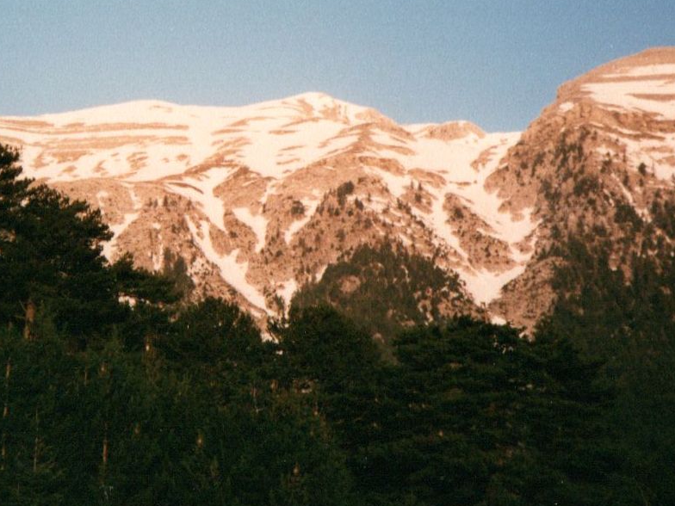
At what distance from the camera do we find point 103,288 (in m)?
38.7

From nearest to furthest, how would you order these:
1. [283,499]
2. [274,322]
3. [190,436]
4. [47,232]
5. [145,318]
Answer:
1. [283,499]
2. [190,436]
3. [47,232]
4. [145,318]
5. [274,322]

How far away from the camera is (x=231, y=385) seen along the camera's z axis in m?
43.6

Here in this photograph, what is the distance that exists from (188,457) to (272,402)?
847 centimetres

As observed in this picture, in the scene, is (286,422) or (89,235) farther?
(89,235)

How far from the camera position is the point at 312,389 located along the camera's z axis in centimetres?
4934

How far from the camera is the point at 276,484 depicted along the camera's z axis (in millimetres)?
26347

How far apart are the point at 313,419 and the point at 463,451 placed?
13574 mm

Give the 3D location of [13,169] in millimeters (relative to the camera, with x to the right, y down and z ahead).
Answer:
(-14812, -3852, 35728)

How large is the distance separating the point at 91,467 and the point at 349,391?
21.3m

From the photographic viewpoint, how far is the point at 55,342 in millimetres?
29817

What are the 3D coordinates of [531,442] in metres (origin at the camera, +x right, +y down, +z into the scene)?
(9.25, 9.28, 42.16)

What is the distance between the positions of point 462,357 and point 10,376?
24.7 meters

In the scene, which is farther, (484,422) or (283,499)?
(484,422)

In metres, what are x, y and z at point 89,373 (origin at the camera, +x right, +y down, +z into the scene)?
(-9.40, 4.57, 30.02)

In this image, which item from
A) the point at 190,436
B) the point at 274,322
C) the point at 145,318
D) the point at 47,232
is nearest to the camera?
the point at 190,436

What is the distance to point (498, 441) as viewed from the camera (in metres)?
42.0

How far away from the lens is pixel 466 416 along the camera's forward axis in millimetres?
42407

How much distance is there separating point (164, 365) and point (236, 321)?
1130 cm

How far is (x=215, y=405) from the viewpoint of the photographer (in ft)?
113

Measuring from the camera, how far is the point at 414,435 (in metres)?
42.5

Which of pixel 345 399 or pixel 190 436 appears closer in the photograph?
pixel 190 436

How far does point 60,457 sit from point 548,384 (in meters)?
26.2
